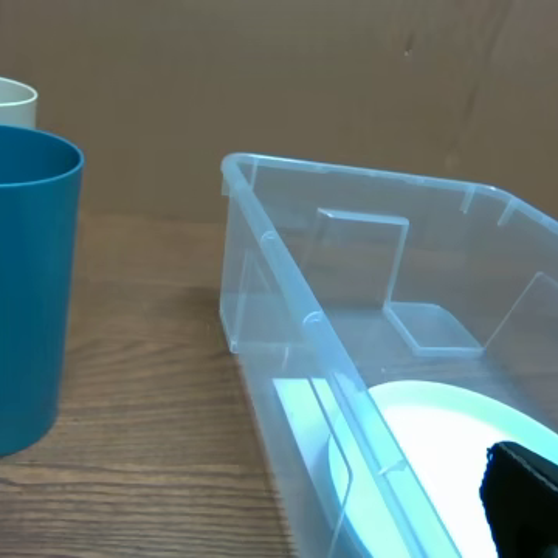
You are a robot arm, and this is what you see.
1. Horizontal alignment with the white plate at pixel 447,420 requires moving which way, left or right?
right
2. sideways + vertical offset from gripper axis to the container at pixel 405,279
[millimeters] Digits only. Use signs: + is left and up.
-162, -146
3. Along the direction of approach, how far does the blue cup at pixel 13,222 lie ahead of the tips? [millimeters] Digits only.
128
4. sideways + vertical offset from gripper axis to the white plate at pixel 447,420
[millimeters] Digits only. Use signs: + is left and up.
-140, -164
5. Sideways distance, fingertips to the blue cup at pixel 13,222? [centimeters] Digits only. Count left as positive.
9.5
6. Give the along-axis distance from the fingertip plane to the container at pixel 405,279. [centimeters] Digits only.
37.8
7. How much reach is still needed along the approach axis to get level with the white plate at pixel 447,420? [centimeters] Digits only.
19.4
